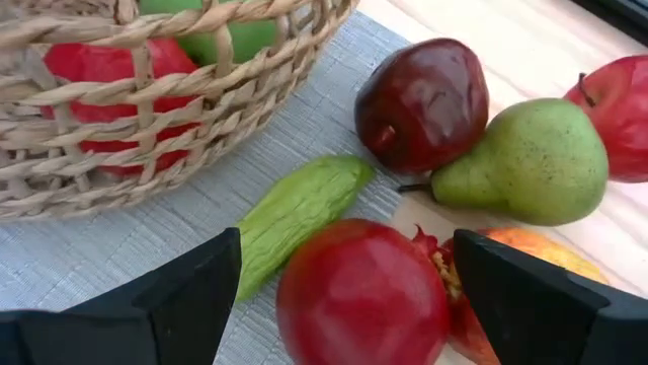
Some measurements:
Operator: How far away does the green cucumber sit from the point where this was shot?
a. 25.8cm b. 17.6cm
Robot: b. 17.6cm
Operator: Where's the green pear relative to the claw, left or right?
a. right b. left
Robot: a. right
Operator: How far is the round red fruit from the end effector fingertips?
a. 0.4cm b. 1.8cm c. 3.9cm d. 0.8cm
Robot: c. 3.9cm
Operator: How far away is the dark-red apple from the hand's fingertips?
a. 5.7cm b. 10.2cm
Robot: b. 10.2cm
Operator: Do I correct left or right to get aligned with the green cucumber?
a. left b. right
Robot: a. left
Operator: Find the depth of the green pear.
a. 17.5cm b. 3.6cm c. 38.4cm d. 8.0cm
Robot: a. 17.5cm
